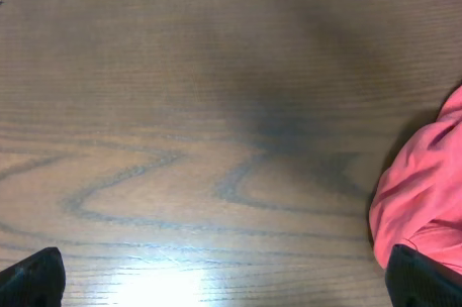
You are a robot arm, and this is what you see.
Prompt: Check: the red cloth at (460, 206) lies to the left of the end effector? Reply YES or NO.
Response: NO

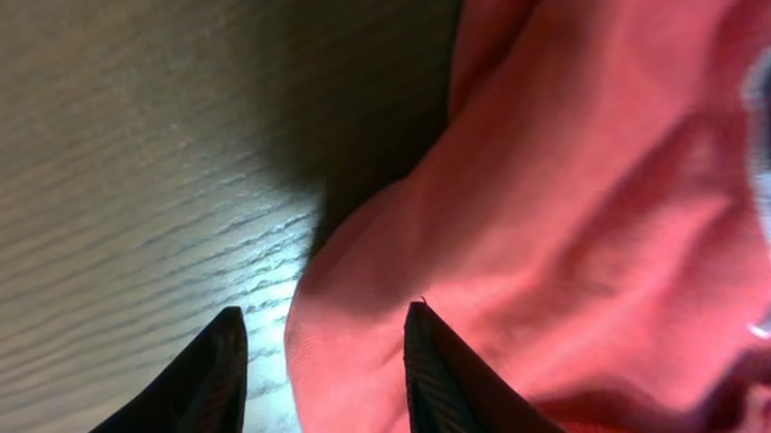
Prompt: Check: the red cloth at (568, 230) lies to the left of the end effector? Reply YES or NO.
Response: NO

